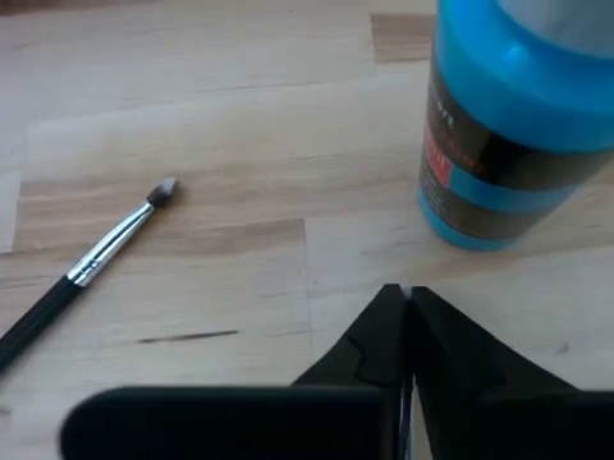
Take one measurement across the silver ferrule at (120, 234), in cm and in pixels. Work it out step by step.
Physical span: about 3.0 cm
Edges: (74, 281), (150, 205)
Span in pixels = sqrt((150 - 74)^2 + (281 - 205)^2) = 107 px
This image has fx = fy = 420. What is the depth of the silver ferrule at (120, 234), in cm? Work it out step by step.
Depth = focal length * physical span / span in pixels = 420 * 3.0 / 107 = 11.8 cm
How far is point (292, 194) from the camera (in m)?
0.122
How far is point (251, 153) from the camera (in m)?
0.126
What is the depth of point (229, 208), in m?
0.123
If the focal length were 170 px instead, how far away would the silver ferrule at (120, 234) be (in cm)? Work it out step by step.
Depth = focal length * physical span / span in pixels = 170 * 3.0 / 107 = 4.8 cm
